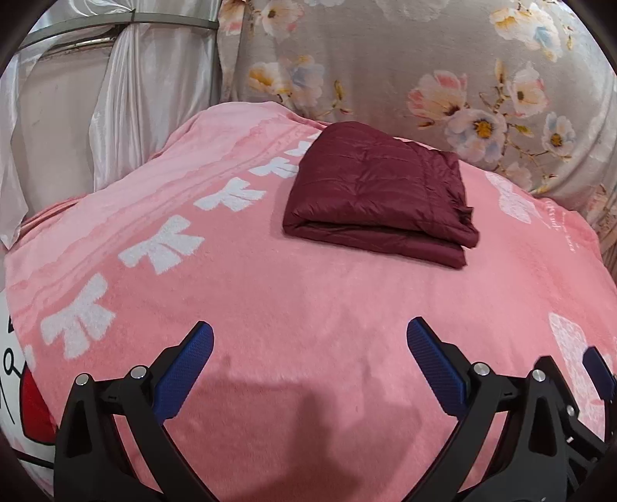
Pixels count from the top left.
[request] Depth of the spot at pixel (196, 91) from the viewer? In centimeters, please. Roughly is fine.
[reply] Looks like 59 centimeters.
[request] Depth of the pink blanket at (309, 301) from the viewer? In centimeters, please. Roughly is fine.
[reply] Looks like 22 centimeters.
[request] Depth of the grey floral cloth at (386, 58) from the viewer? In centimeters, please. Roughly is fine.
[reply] Looks like 48 centimeters.
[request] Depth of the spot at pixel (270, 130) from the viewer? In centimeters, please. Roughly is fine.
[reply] Looks like 61 centimeters.
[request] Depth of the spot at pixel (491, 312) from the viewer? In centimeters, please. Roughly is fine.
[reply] Looks like 20 centimeters.
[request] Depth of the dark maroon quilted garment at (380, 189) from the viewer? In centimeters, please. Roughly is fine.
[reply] Looks like 26 centimeters.
